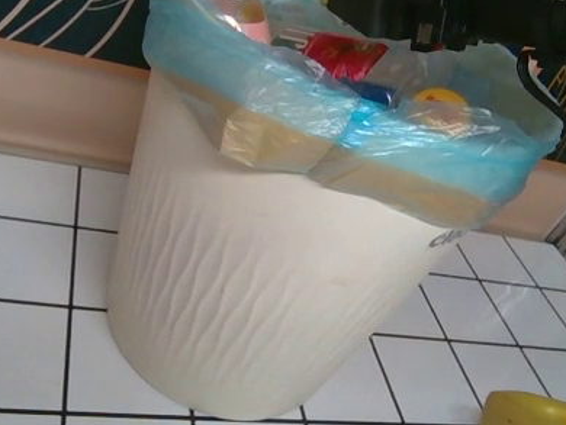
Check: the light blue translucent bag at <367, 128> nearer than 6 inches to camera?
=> nope
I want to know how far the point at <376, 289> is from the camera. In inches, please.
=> 14.2
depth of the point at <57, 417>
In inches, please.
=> 16.0
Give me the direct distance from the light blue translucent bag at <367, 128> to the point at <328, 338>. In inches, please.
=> 7.0
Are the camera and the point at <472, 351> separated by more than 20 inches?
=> yep
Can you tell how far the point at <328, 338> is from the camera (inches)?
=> 15.5
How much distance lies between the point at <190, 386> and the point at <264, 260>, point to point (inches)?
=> 6.1
